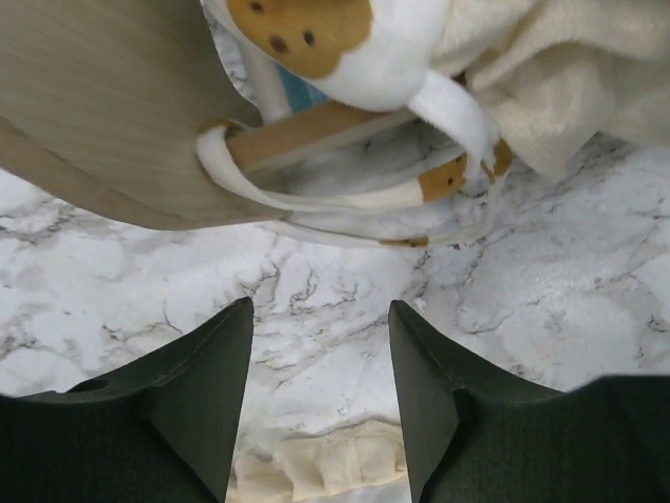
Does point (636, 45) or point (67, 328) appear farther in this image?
point (67, 328)

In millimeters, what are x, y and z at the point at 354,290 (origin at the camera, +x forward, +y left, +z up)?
(283, -14, -27)

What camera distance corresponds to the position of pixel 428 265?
0.273 m

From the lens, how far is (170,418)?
7.6cm

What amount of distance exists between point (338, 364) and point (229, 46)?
22.9 cm

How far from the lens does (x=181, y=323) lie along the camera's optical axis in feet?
1.001

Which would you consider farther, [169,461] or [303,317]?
[303,317]

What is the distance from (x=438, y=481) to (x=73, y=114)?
115 millimetres

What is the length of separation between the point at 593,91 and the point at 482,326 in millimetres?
177

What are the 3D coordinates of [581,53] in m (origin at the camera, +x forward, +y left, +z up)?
(0.122, -0.074, 0.059)

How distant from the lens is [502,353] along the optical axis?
0.893ft

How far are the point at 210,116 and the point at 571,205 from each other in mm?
218

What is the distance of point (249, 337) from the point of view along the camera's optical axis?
14.7 centimetres

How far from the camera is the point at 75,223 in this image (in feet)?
1.015

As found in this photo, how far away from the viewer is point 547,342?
26.7 centimetres

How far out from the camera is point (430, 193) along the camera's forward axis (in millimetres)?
166

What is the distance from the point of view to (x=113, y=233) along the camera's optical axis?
1.002 ft

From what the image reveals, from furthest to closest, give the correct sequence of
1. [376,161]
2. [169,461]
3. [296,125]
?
[376,161], [296,125], [169,461]

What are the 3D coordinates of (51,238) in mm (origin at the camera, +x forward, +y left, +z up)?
(314, 217, 10)

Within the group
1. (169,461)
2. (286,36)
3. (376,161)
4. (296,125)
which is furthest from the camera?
(376,161)

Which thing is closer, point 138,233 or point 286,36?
point 286,36

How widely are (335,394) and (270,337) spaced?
0.061 meters

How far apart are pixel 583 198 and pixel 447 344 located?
208 millimetres
